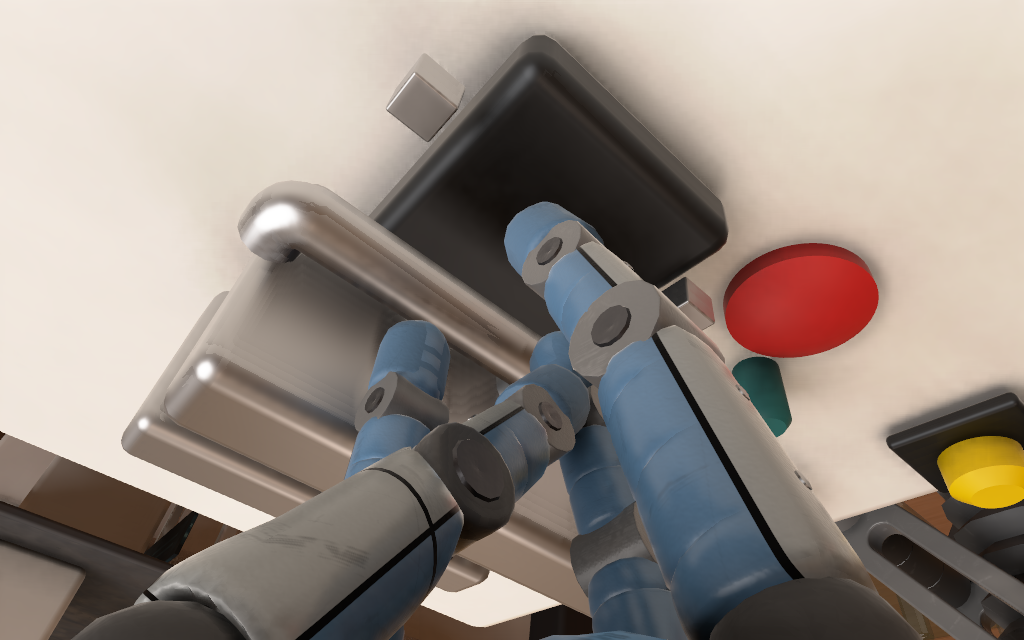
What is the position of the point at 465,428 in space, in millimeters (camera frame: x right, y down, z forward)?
(-6, 15, 83)

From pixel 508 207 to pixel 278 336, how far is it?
0.342 feet

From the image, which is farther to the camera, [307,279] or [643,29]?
[643,29]

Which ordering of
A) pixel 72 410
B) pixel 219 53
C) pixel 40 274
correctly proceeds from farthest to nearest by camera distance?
pixel 72 410, pixel 40 274, pixel 219 53

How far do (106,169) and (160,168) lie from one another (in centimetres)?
2.5

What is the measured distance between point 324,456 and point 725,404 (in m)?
0.11

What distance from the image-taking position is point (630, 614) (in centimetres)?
9.5

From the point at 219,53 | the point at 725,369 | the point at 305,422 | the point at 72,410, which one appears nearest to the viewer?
the point at 725,369

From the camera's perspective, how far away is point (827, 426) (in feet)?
1.08

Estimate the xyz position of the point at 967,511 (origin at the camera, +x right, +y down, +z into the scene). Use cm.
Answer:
(33.5, 14.1, 45.7)

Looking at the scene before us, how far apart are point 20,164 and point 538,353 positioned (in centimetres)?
26.1

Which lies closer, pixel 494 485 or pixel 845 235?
pixel 494 485

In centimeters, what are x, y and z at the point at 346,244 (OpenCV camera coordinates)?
(-3.8, -1.7, 14.2)

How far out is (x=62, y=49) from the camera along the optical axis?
0.23 m

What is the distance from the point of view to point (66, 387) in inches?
15.18

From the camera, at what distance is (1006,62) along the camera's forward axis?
7.59 inches

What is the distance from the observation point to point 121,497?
0.96 meters

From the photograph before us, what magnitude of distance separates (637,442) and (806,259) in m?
0.21

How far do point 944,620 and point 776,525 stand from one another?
1.507 feet

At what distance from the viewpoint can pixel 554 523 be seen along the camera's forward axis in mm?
167

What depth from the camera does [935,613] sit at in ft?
1.30

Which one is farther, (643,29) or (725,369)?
(643,29)

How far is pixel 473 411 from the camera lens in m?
0.17
